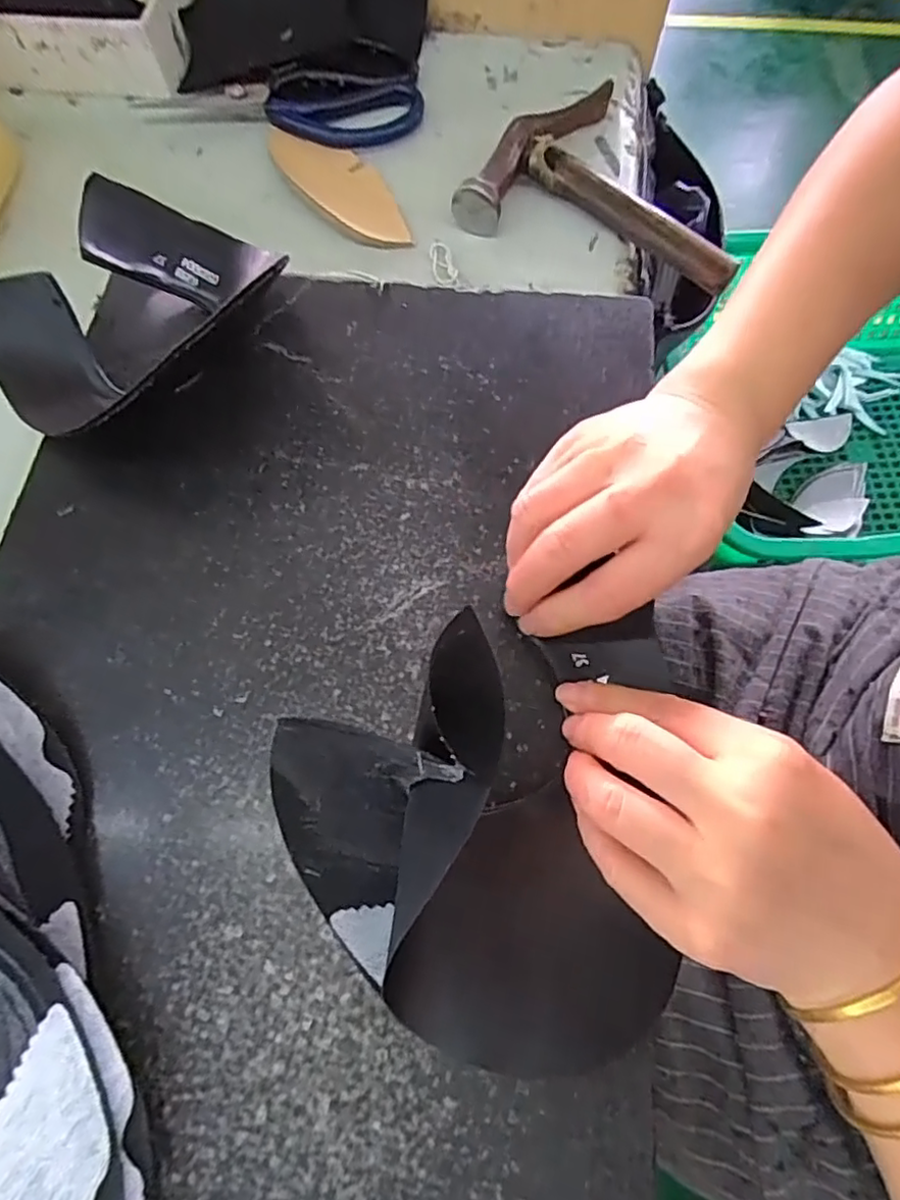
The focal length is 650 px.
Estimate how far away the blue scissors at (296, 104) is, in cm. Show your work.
Edges: (133, 102), (424, 117)
Real size across the view ~ 19.9 cm
Size in the image = sqrt((424 - 133)**2 + (117 - 102)**2) = 291 px
Distance from the camera = focal length * real size / size in the image = 650 * 19.9 / 291 = 44.5 cm
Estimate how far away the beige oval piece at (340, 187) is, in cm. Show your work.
Edges: (269, 132), (412, 240)
Real size across the view ~ 11.7 cm
Size in the image = sqrt((412 - 269)**2 + (240 - 132)**2) = 179 px
Distance from the camera = focal length * real size / size in the image = 650 * 11.7 / 179 = 42.5 cm
